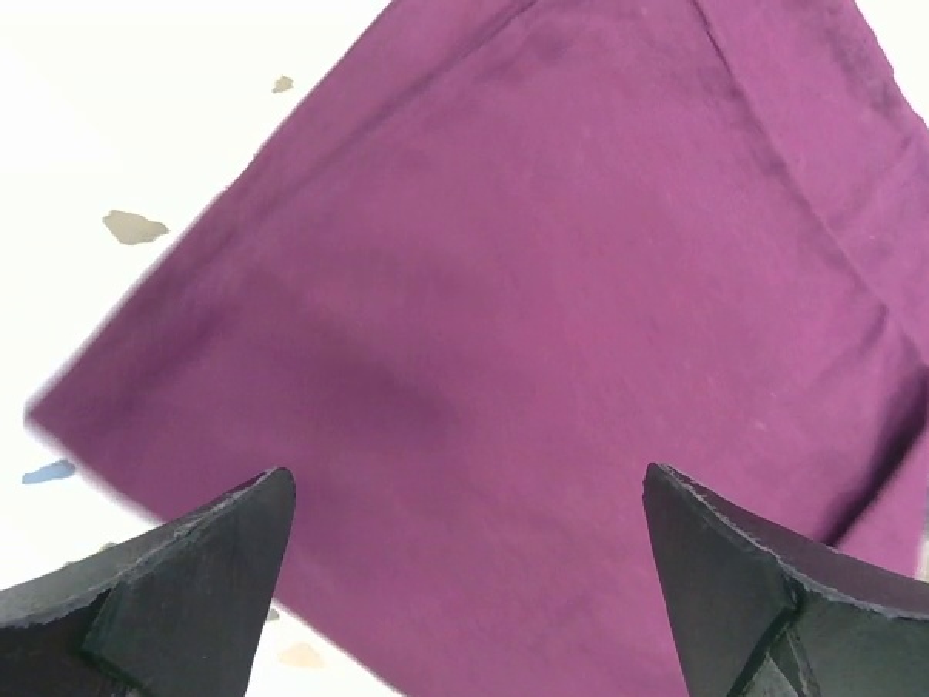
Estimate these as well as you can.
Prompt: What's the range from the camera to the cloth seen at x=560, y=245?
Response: 9.2 inches

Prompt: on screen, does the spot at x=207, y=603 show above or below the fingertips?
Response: Below

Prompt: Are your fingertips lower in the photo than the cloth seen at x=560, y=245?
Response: Yes

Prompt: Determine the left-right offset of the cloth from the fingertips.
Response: Right: 1.2 inches

